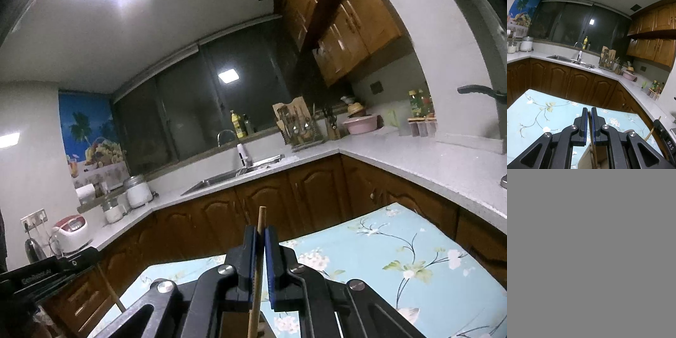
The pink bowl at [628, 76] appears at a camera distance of 1.56 m.
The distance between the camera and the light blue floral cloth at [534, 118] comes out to 0.25 m.
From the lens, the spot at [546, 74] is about 1.13 m away.
